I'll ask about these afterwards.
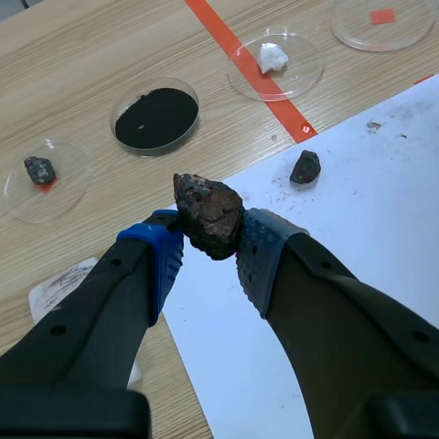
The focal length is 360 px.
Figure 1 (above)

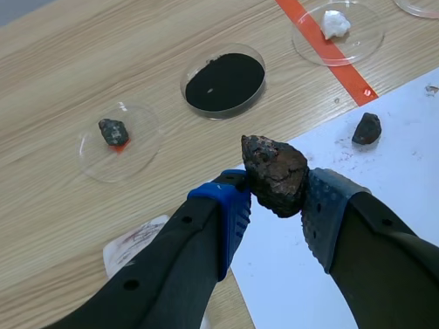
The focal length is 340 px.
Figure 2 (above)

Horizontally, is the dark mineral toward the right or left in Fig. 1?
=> left
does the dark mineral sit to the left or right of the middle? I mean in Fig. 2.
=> right
